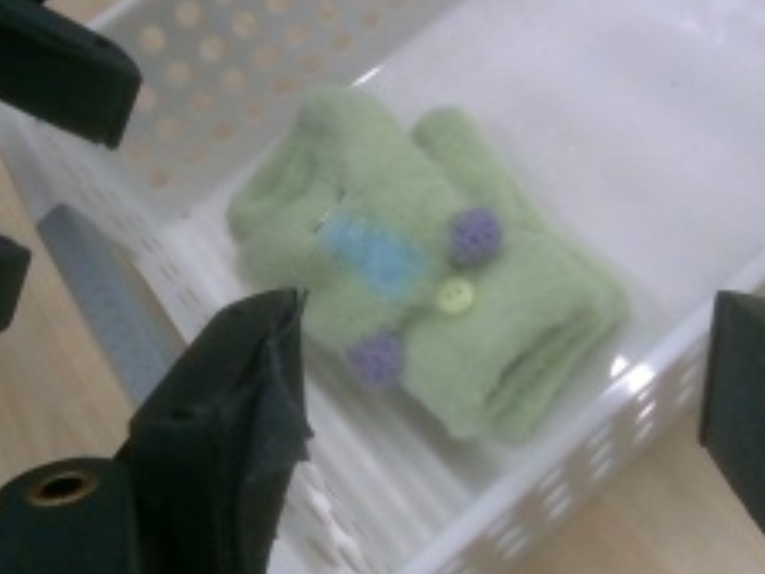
The span of the green fuzzy cloth located at (466, 305) from edge to edge is 8 centimetres.
